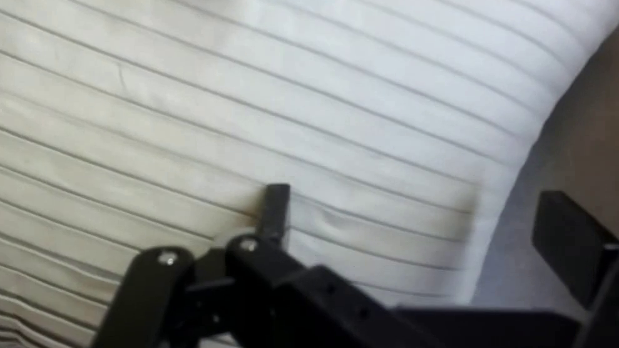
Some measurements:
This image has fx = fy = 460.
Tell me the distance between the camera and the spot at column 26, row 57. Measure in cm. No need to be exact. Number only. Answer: 17
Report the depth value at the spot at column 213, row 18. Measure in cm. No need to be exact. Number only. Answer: 17
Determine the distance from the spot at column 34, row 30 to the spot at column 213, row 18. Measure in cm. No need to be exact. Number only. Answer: 6
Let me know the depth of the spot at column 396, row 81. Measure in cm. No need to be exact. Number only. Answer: 17
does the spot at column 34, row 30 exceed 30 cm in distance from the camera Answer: No
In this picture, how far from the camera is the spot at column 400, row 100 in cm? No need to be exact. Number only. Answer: 17
